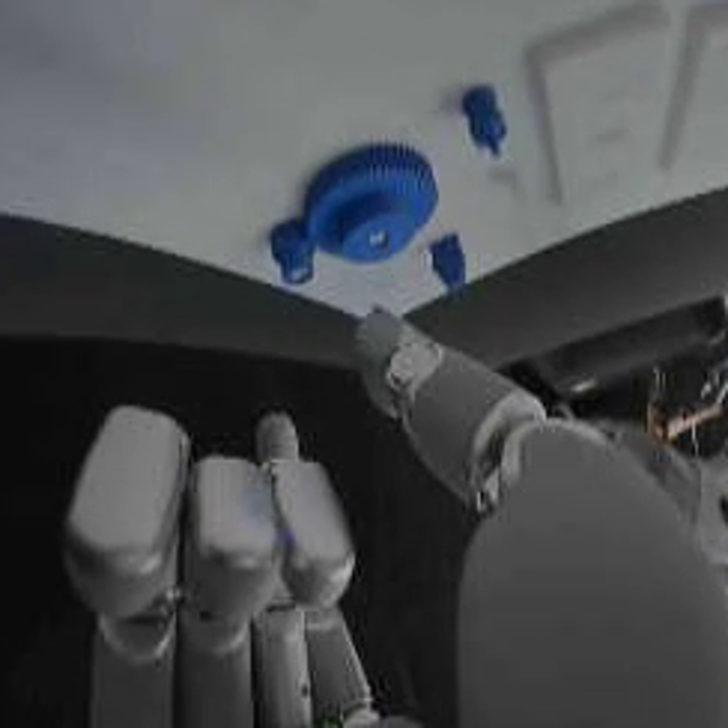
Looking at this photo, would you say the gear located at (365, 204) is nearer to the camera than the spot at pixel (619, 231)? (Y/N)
Y
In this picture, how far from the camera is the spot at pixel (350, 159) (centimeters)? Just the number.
16.4
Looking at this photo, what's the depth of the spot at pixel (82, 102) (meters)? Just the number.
0.102
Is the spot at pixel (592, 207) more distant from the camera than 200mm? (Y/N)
Y
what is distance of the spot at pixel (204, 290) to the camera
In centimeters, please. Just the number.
24.1
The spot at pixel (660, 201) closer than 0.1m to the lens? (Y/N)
N
